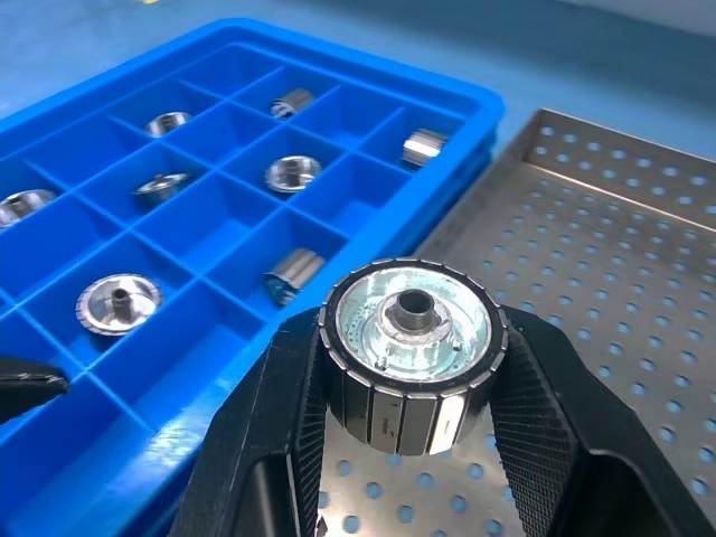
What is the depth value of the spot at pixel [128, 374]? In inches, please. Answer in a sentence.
The image puts the spot at pixel [128, 374] at a depth of 7.3 inches.
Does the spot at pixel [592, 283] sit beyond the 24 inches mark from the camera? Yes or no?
No
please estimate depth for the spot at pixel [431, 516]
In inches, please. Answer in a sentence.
The depth of the spot at pixel [431, 516] is 6.9 inches.
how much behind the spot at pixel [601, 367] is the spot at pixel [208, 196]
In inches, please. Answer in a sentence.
From the camera, the spot at pixel [208, 196] is more distant than the spot at pixel [601, 367] by 1.5 inches.
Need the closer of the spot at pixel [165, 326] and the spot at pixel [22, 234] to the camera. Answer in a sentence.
Of the spot at pixel [165, 326] and the spot at pixel [22, 234], the shallower in depth is the spot at pixel [165, 326].
